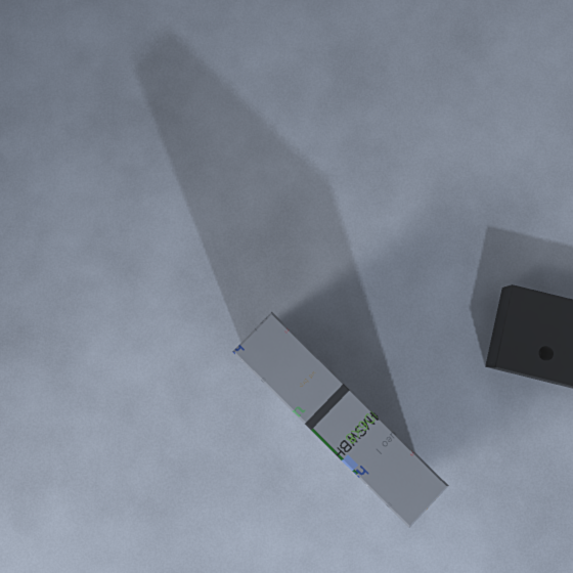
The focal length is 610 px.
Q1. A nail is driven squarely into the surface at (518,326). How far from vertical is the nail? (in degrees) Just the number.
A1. 0

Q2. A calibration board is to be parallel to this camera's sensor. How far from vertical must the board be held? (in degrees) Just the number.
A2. 84

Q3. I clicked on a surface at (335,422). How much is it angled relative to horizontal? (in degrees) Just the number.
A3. 0

